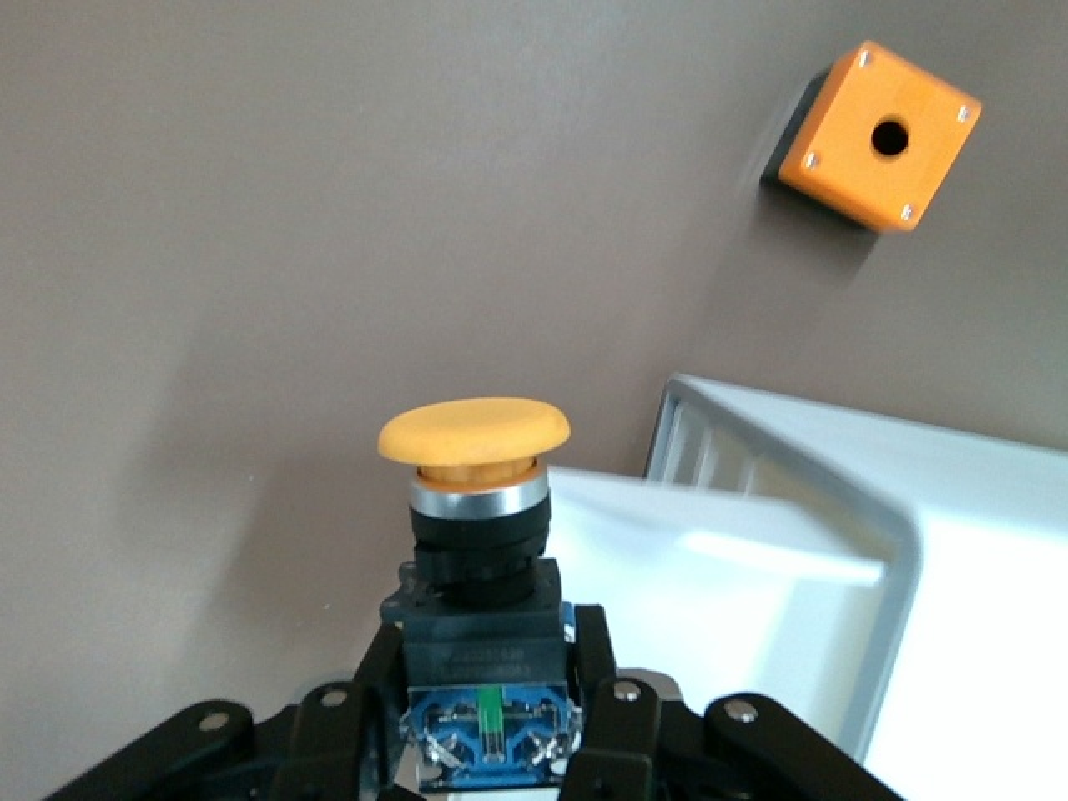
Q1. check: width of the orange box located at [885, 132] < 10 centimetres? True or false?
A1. True

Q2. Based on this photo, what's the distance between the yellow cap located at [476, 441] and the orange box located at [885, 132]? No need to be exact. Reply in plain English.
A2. Straight-line distance, the yellow cap located at [476, 441] to the orange box located at [885, 132]: 35 centimetres.

